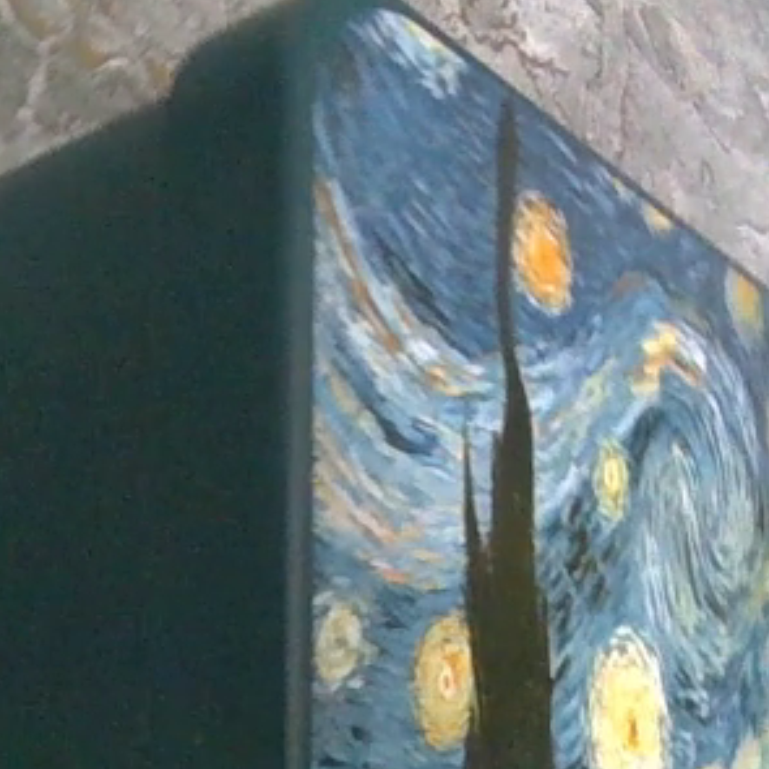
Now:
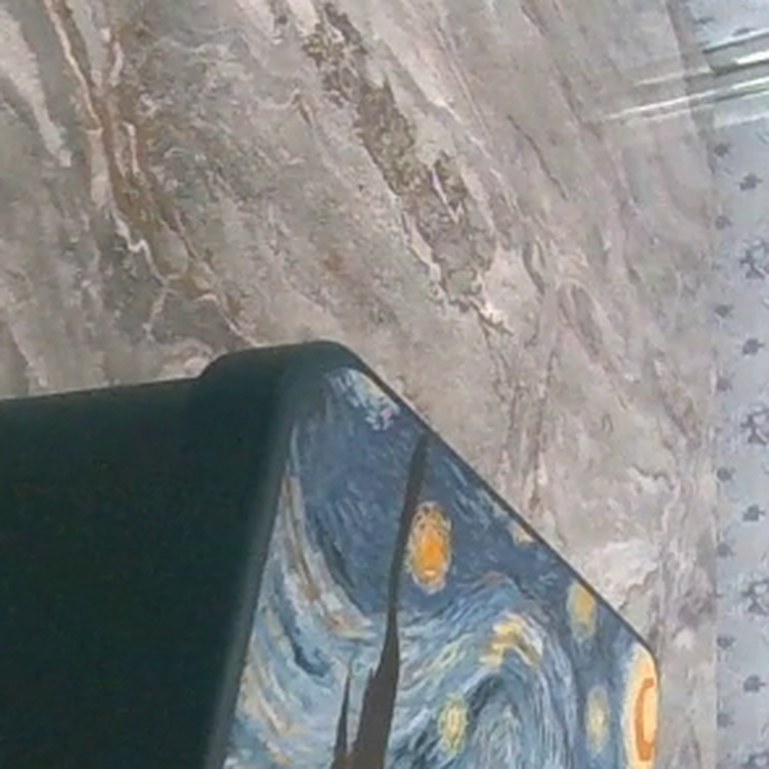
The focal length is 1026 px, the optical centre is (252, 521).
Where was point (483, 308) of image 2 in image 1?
[523, 44]
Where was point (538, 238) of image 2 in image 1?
out of view
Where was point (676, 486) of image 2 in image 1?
out of view
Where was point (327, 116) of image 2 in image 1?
out of view
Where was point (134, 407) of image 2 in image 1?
moved
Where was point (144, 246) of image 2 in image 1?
out of view
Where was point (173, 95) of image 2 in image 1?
out of view
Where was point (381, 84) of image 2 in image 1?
out of view
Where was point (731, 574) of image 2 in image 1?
out of view
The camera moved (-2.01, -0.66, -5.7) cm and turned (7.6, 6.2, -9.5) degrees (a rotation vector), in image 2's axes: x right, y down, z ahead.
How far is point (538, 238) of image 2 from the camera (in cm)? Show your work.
In image 1: out of view, so can't triangulate
Estimated depth: about 40.2 cm
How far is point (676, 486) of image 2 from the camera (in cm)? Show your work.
In image 1: out of view, so can't triangulate
Estimated depth: about 53.4 cm
